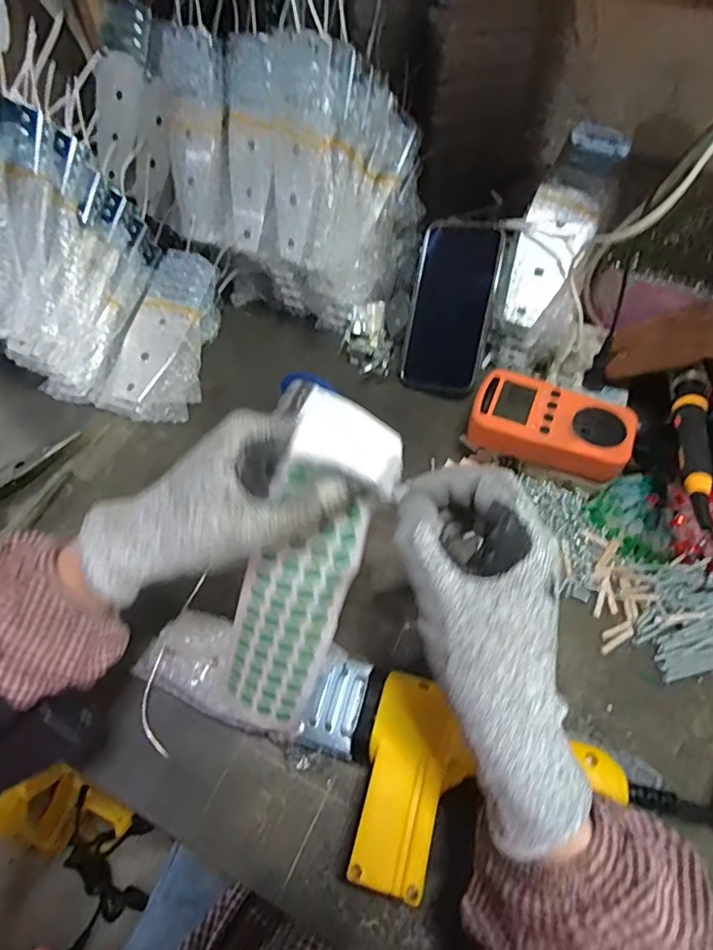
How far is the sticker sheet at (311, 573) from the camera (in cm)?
30.2
